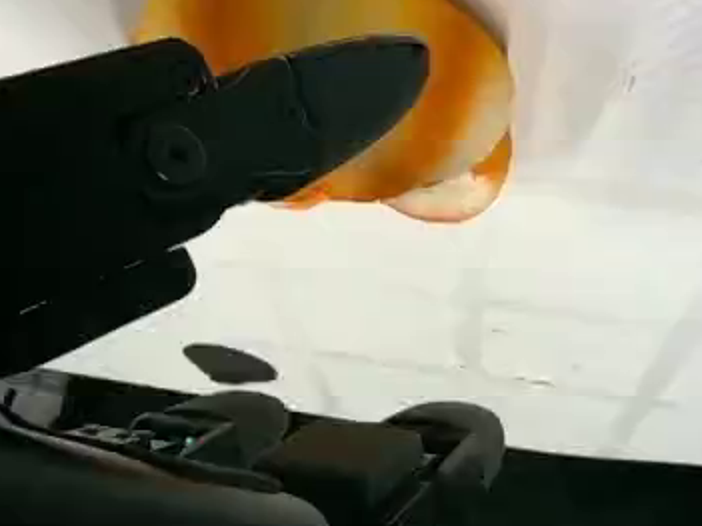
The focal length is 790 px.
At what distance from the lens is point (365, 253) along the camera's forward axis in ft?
1.051

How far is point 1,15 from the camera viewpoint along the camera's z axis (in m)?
0.235

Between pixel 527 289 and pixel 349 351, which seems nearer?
pixel 527 289

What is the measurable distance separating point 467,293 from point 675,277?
0.277 ft

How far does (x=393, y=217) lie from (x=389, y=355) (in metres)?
0.136

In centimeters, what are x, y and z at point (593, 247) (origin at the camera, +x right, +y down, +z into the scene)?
(8.5, -0.5, 27.9)

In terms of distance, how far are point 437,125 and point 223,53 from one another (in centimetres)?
5.2

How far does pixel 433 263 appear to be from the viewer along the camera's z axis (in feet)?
1.039

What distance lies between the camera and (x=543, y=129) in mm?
230

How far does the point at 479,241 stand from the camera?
0.293m

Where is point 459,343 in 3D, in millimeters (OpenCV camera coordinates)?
(52, 39, 380)

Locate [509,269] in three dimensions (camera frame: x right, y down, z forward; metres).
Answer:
(0.061, 0.003, 0.307)

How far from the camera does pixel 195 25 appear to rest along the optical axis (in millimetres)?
185

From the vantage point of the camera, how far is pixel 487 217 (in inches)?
10.96

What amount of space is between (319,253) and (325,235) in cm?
1.6

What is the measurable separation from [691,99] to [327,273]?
17.6cm

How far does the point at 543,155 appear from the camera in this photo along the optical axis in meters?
0.240

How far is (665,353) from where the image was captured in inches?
13.58

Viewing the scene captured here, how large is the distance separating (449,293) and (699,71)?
15.9 cm
